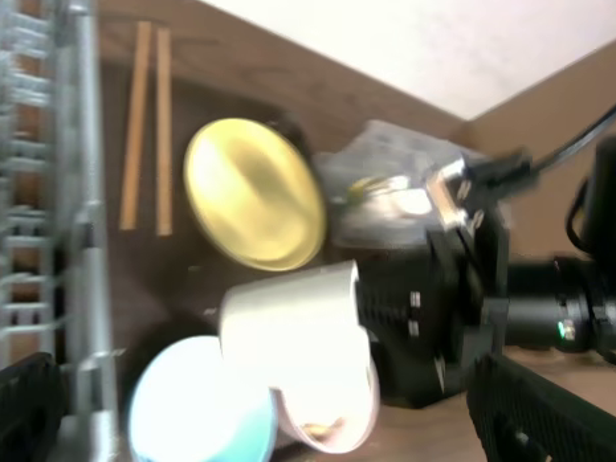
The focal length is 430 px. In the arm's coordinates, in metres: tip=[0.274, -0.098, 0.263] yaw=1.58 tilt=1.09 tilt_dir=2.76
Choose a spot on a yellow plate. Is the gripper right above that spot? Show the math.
Yellow plate: pixel (252, 189)
Spot straight below the gripper: (20, 426)
Error right in the picture ~ 0.180 m
Error up in the picture ~ 0.258 m
Picture right, in the arm's axes = (cos(yaw), sin(yaw)) = (cos(1.58), sin(1.58)) = (-0.009, 1.000)
Picture up, in the arm's axes = (-sin(yaw), cos(yaw)) = (-1.000, -0.009)
Move = error right * picture right + error up * picture up = 0.180 * (-0.009, 1.000) + 0.258 * (-1.000, -0.009) = (-0.260, 0.178) m
Goal = tip + move = (0.274, -0.098) + (-0.260, 0.178) = (0.014, 0.080) m
Distance to move = sqrt((-0.260)**2 + 0.178**2) = 0.315 m
Lined up (within 0.02 m)? 0.315 >= 0.02, so no
